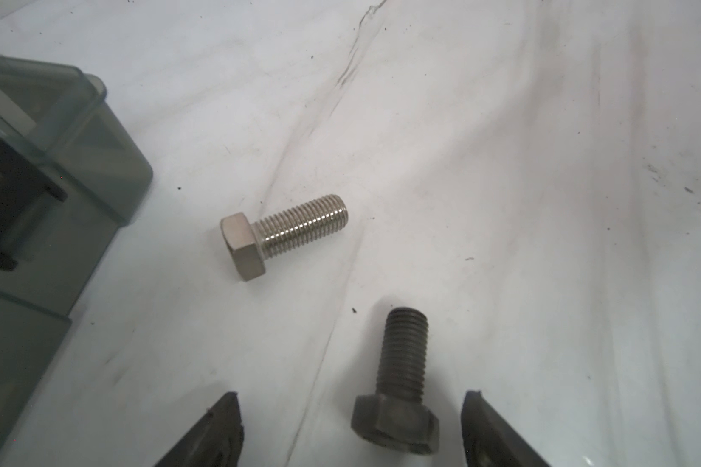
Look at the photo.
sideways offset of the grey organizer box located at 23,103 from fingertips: Left 13.1 cm.
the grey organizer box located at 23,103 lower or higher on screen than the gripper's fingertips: Higher.
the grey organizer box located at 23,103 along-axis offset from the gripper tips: 6.7 cm.
